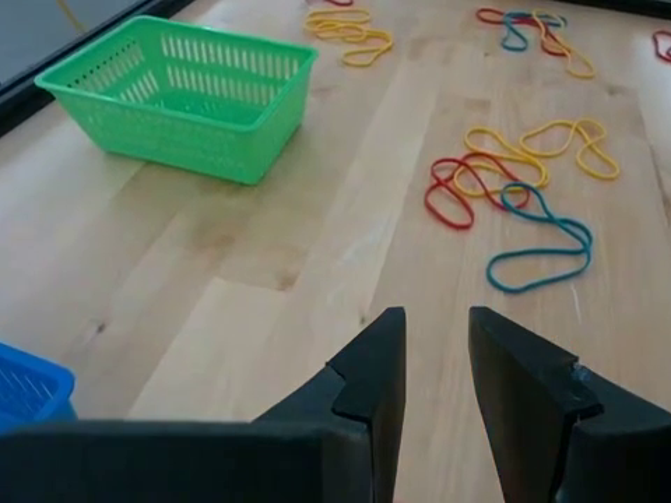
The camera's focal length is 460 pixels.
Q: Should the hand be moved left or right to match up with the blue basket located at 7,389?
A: Going by the photo, left.
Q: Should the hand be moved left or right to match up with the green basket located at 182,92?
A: Going by the photo, left.
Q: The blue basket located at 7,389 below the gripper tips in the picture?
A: Yes.
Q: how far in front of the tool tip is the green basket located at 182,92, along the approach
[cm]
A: The green basket located at 182,92: 30 cm.
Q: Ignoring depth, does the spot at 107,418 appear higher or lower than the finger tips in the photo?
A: In the photo, the spot at 107,418 appears lower than the finger tips.
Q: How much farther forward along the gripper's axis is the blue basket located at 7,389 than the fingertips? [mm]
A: Around 56 mm forward.
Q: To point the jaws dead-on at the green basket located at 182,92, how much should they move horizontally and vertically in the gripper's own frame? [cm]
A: Shift 19 cm left and 6 cm up.
